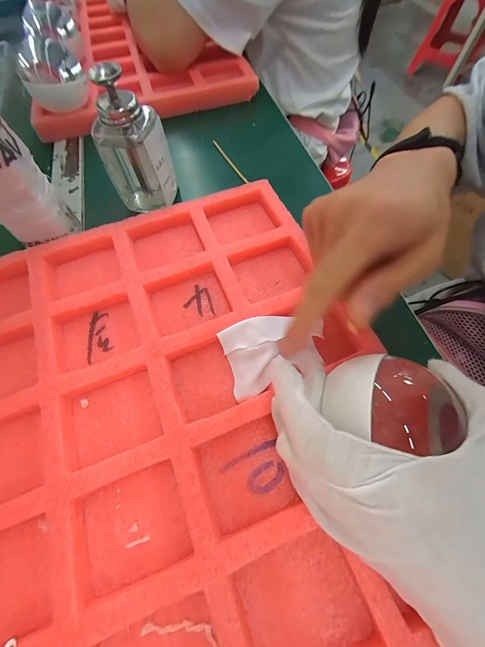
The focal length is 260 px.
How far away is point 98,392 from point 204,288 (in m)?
0.123

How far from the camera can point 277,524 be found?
15.4cm

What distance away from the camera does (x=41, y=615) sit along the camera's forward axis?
0.150 m

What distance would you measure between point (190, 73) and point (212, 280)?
395 mm

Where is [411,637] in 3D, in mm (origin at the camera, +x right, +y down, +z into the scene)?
(86, 159, 132)

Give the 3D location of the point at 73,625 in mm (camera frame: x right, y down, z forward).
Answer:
(-88, 157, 136)

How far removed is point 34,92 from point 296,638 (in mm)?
598

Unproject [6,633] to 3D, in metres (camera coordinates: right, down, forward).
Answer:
(-0.134, 0.175, 0.147)

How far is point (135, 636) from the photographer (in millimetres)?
143

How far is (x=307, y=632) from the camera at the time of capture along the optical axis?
143mm

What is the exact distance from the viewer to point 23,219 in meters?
0.234

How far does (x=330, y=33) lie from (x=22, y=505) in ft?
2.507

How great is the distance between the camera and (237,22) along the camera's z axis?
391mm

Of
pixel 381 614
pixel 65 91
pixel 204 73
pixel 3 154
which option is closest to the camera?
pixel 381 614

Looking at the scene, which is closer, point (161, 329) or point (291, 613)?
point (291, 613)

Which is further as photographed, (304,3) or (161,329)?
(304,3)

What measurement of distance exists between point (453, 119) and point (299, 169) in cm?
40.3

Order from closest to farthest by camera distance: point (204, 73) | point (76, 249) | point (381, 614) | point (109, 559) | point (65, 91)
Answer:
point (381, 614)
point (109, 559)
point (76, 249)
point (65, 91)
point (204, 73)

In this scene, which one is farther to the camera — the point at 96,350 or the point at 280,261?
the point at 280,261

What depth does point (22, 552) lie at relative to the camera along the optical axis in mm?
163

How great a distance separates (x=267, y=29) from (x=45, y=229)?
533 mm

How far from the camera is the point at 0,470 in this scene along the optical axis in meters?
0.182

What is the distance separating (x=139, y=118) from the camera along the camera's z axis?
0.785 feet
